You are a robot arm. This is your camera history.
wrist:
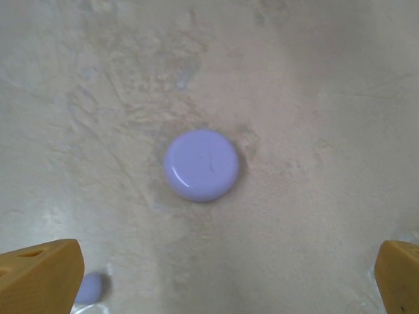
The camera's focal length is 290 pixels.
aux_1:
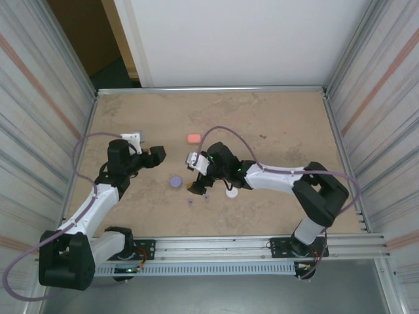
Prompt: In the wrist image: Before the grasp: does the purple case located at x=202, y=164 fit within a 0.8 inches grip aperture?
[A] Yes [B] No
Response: B

